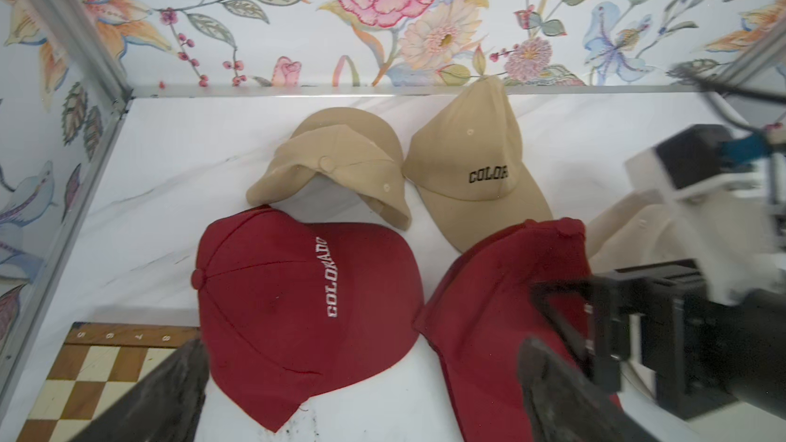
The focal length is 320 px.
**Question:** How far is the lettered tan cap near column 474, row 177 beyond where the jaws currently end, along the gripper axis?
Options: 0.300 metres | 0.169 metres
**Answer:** 0.300 metres

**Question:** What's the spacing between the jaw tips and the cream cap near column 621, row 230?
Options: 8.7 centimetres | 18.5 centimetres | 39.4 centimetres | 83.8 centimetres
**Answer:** 39.4 centimetres

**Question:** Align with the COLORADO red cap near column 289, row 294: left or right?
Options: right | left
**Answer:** left

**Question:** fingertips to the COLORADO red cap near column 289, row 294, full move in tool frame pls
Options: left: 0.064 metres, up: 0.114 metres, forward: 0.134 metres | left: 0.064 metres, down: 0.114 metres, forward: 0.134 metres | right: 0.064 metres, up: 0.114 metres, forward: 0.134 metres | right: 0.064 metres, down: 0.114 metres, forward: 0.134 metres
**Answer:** left: 0.064 metres, down: 0.114 metres, forward: 0.134 metres

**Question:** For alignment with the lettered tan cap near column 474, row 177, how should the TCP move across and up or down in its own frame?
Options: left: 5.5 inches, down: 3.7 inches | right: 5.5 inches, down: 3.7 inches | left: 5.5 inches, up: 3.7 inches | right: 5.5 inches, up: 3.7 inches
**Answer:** right: 5.5 inches, down: 3.7 inches

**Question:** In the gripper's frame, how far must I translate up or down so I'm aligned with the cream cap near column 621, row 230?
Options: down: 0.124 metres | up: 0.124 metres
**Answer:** down: 0.124 metres

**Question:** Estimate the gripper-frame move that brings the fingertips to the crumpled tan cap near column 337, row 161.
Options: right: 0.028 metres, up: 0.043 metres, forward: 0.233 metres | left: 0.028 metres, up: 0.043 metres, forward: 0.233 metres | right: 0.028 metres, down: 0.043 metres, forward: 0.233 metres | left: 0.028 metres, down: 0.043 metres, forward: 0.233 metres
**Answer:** left: 0.028 metres, down: 0.043 metres, forward: 0.233 metres

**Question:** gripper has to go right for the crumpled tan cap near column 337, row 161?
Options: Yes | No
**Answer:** No

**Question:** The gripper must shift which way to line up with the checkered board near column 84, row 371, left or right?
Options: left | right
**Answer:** left

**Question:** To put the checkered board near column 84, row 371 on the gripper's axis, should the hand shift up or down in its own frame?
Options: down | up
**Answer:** down

